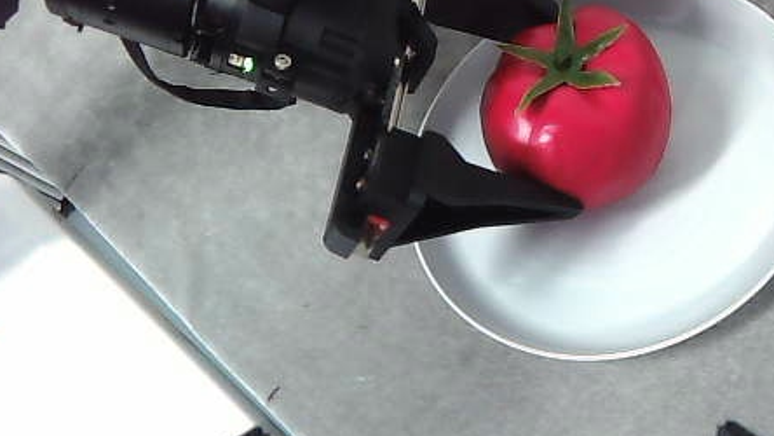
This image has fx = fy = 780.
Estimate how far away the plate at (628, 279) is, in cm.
33.8
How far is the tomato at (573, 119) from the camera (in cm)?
31.2
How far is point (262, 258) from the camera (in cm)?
42.0
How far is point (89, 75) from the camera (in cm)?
53.1
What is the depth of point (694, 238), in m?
0.331
